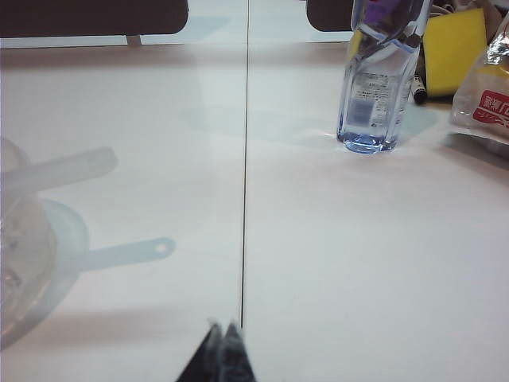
[INFO] the plastic bag @ 485,100/the tub @ 16,263 closer to jaws: The tub
[INFO] approach-axis distance from the jaw tips to the blurred shovel handle @ 60,170: 24 cm
[INFO] the blurred shovel handle @ 60,170 left-right relation to gripper: Left
